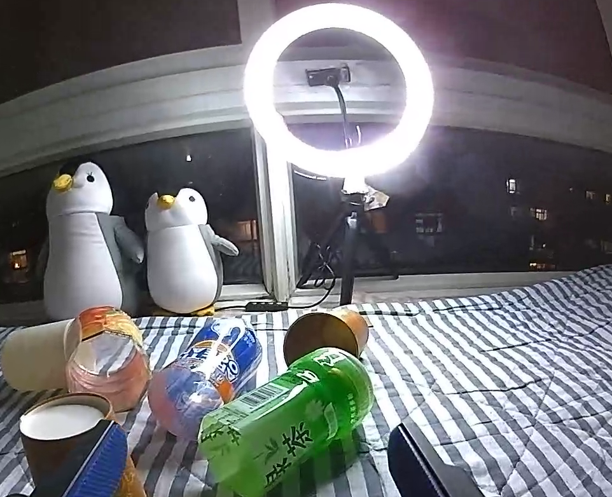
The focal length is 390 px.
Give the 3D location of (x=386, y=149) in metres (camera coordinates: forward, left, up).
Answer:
(0.549, -0.117, 0.144)

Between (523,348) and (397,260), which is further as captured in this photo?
(397,260)

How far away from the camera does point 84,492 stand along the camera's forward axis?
0.222 ft

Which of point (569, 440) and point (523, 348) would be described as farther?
point (523, 348)

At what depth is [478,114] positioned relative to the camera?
64.3 cm

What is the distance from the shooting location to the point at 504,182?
0.721 metres

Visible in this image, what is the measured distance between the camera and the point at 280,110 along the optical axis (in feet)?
2.014

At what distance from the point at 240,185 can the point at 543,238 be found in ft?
2.095

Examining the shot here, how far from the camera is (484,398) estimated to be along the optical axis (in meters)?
0.305

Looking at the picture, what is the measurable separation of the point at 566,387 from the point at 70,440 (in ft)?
1.304

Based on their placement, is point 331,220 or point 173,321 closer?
point 173,321

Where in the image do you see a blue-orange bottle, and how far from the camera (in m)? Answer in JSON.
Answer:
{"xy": [206, 374], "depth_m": 0.264}

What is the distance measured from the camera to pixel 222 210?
0.697 m

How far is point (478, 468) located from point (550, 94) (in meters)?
0.736

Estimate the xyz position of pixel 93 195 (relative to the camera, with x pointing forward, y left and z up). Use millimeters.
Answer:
(561, 334, 97)

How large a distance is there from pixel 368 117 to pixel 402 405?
47.1 cm

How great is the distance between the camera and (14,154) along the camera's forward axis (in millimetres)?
595

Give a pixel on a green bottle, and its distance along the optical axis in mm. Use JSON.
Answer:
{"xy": [292, 425], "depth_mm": 215}

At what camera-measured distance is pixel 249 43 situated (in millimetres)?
607
